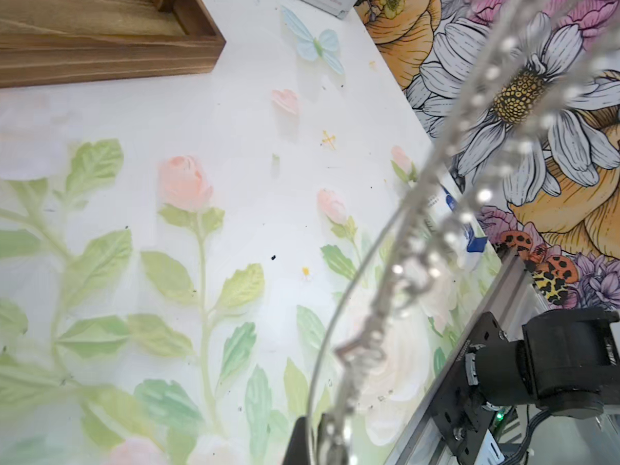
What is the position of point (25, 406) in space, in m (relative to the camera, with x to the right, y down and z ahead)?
(-0.149, 0.086, 0.184)

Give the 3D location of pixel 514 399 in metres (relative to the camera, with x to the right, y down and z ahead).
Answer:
(0.221, 0.169, 0.361)

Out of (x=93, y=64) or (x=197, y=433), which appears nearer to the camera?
(x=197, y=433)

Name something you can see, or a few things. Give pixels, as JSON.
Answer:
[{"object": "necklace", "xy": [401, 269]}]

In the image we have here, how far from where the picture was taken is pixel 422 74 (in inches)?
25.84

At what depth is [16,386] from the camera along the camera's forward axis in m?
0.18

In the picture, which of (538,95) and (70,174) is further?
(538,95)

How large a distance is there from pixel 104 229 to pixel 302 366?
6.99 inches

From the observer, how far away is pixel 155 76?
0.32 metres

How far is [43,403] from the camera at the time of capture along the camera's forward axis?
188mm

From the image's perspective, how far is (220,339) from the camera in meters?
0.26

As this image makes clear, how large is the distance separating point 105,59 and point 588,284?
28.94 inches

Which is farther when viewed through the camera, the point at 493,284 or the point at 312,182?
the point at 493,284

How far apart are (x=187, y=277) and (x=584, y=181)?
61.0cm

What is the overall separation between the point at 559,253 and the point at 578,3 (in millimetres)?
358

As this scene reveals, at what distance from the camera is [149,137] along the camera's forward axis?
0.29 m

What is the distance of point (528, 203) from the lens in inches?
23.77

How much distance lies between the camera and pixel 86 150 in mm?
255
